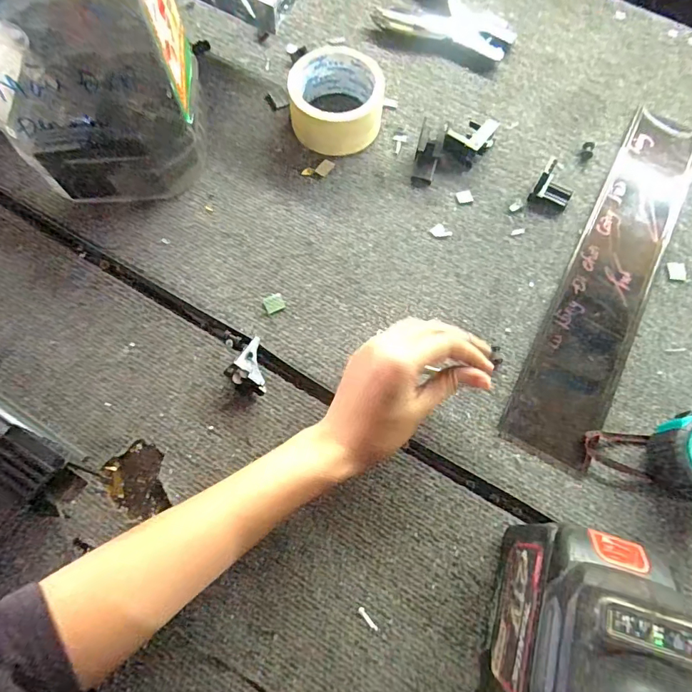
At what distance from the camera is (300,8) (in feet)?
1.822

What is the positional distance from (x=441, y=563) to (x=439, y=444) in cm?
8.8

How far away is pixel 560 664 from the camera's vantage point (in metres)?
0.223

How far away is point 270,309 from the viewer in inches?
16.13

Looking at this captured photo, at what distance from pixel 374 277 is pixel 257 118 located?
0.225m

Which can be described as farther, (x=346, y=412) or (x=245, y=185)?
(x=245, y=185)

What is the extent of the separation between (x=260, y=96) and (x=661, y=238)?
1.449 feet

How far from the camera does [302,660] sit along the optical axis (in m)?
0.322

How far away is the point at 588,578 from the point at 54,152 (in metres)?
0.491

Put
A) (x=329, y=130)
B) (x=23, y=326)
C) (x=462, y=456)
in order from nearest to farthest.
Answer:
1. (x=462, y=456)
2. (x=23, y=326)
3. (x=329, y=130)

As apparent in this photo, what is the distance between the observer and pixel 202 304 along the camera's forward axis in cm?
41.1

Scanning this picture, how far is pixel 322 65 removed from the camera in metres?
0.475

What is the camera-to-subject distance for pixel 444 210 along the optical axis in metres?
0.455

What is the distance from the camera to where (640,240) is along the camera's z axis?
44.8 cm

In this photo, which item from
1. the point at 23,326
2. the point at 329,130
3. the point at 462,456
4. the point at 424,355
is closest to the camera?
the point at 424,355

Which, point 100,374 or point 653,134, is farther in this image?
point 653,134

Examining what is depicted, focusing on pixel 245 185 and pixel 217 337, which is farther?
pixel 245 185

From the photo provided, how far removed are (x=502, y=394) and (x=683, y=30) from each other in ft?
1.844

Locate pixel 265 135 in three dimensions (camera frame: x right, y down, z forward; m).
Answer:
(-0.085, -0.222, 0.481)

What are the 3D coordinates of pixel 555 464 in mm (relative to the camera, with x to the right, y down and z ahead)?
(168, 95, 367)

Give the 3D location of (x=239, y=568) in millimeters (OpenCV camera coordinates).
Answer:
(-80, 166, 342)

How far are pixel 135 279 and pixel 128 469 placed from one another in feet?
0.561

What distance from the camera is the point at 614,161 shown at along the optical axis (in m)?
0.484
